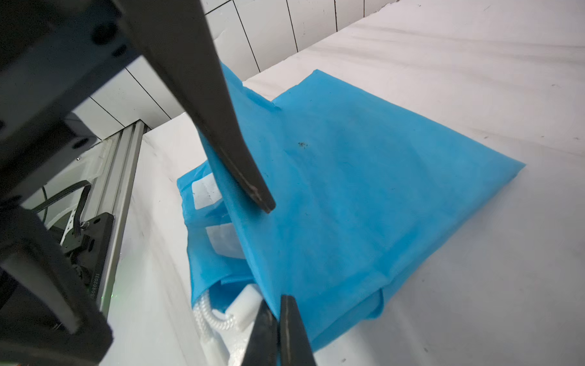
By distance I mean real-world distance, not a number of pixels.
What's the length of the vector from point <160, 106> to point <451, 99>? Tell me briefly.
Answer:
Just about 0.457 m.
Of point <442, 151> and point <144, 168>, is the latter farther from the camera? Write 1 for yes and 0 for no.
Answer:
1
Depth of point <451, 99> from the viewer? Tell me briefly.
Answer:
Point <451, 99> sits about 0.236 m away.
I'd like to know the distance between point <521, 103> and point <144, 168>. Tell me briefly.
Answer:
Best guess: 0.461 m.
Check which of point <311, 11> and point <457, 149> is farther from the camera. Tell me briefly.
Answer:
Looks like point <311, 11>.
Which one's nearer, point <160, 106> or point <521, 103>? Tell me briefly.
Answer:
Point <521, 103> is nearer the lens.
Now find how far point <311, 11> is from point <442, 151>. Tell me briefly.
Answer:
Somewhere around 0.333 m.
